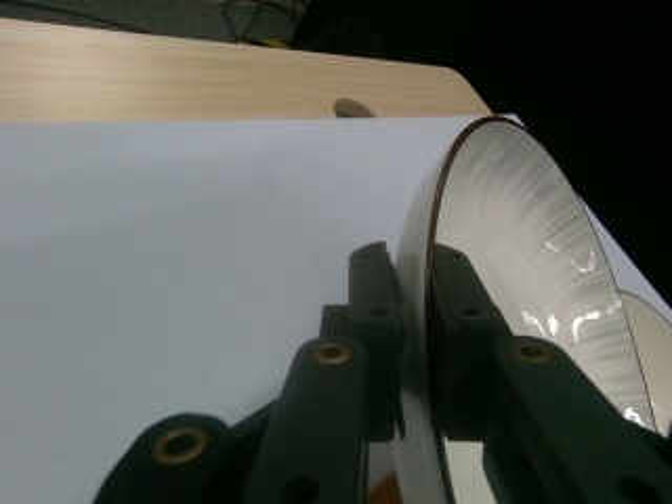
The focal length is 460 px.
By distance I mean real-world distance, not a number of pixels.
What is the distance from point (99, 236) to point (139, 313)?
42 mm

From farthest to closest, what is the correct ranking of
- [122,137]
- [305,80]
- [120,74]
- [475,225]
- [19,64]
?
[305,80] > [120,74] > [19,64] > [122,137] > [475,225]

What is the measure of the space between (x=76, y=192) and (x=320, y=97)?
23.5 centimetres

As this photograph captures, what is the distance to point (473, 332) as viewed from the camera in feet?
0.239

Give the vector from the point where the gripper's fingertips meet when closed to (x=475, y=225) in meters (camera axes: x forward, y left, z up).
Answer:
(0.067, -0.040, 0.018)

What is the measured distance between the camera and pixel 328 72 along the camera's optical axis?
0.424 meters

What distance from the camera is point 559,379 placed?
0.201 ft

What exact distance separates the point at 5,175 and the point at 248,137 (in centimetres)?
13.1

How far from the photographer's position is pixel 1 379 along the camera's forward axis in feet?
0.543

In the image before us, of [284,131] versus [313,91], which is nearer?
[284,131]

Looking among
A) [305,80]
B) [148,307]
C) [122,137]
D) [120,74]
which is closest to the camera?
[148,307]

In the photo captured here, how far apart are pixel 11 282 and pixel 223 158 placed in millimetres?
127

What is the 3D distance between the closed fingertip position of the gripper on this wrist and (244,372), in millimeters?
121

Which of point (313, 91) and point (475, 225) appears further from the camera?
point (313, 91)

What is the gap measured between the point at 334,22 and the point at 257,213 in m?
1.271

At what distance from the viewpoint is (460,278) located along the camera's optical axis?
87mm

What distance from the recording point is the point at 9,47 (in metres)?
0.269

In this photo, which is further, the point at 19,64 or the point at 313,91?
the point at 313,91

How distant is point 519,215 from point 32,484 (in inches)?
8.02

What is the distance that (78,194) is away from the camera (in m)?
0.217

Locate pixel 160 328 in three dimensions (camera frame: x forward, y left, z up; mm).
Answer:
(202, 76, -33)

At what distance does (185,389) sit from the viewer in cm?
19.3

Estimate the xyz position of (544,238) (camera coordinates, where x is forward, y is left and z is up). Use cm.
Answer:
(19.9, -9.4, 0.6)

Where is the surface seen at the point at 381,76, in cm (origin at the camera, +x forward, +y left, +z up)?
(47.1, -4.8, 18.2)

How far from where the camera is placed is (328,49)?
4.649 ft

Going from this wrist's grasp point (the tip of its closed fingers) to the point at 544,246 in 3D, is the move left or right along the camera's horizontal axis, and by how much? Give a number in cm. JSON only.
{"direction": "right", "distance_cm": 7.8}

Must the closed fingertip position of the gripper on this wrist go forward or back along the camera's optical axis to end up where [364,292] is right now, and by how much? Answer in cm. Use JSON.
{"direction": "back", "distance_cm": 2.8}
